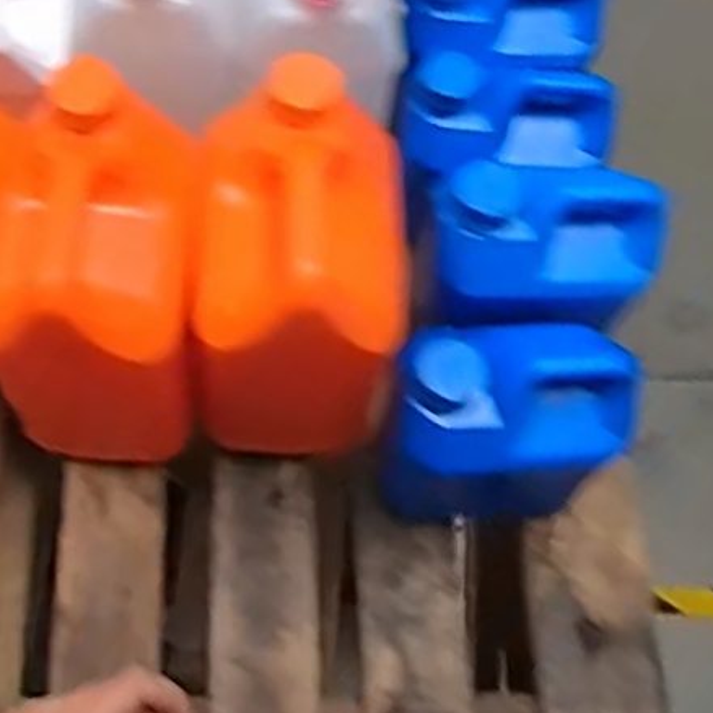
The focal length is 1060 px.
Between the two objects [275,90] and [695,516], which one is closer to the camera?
[275,90]

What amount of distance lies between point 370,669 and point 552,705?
13.8cm

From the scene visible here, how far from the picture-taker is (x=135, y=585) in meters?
0.836

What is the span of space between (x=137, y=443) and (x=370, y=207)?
0.958 ft

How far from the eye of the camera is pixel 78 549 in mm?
836

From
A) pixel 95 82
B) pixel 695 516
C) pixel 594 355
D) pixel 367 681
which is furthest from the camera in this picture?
pixel 695 516

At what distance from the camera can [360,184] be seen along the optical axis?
0.658 metres

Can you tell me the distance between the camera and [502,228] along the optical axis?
2.378ft

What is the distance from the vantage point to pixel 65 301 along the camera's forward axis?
608 mm

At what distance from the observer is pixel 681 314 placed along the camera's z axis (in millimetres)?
1675

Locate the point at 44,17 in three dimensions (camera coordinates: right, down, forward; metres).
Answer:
(-0.243, -0.264, 0.797)

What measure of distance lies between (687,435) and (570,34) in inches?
37.49

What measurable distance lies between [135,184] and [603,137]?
366 mm

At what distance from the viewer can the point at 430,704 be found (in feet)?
2.663

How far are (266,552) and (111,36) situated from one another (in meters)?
0.410

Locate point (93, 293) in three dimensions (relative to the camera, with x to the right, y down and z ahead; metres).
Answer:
(-0.153, -0.036, 0.610)

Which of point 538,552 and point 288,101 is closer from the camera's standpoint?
point 288,101

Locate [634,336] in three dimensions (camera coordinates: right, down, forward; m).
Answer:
(0.431, -0.034, 1.690)

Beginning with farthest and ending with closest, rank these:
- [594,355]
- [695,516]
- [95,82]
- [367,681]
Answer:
[695,516] > [367,681] > [594,355] > [95,82]

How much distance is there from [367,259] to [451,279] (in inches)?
4.57

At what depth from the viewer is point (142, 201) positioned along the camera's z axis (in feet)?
2.205

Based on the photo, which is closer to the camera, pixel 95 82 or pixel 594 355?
pixel 95 82

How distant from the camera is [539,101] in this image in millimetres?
806
